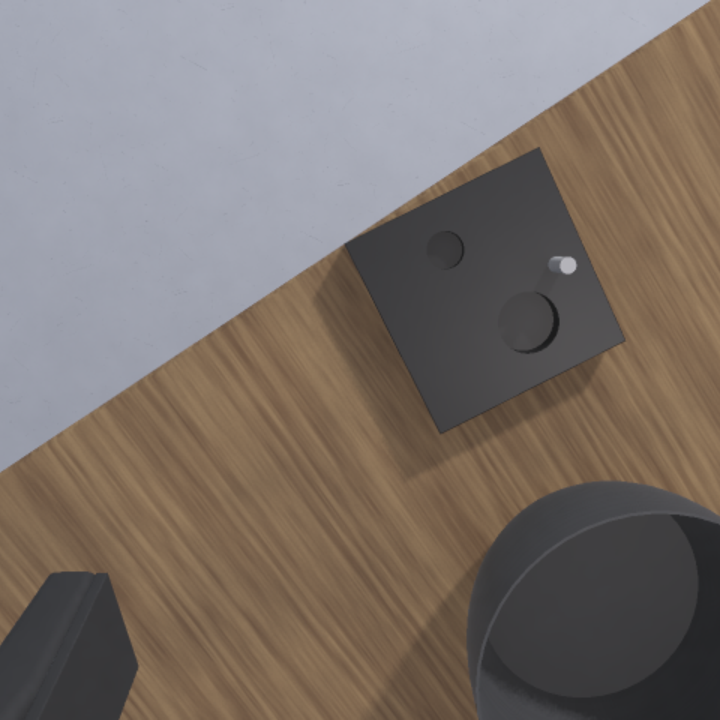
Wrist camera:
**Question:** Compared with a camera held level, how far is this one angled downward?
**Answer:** Roughly 82 degrees

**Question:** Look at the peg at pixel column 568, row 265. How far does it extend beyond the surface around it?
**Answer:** Roughly 1.8 cm

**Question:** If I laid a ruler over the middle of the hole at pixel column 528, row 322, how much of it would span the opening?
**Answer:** Roughly 2.4 cm

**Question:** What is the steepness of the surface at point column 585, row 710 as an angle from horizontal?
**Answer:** Roughly 67 degrees

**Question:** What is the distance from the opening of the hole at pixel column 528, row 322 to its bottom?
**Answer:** Roughly 1.0 cm

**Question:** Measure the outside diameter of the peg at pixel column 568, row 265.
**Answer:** Roughly 0.6 cm

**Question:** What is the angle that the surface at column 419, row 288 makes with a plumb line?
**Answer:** Roughly 90 degrees

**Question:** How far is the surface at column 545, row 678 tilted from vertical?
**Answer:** Roughly 90 degrees

